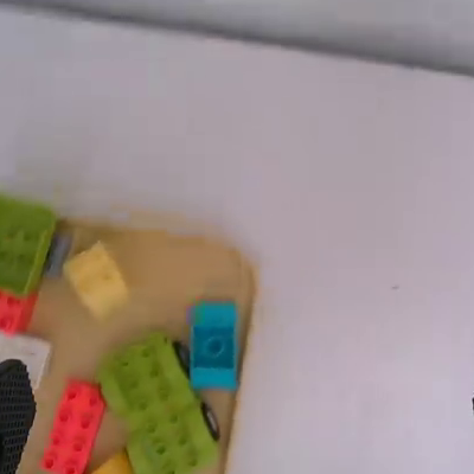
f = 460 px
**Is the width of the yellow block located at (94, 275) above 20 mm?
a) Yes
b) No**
a

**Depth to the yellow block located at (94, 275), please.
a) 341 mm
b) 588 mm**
a

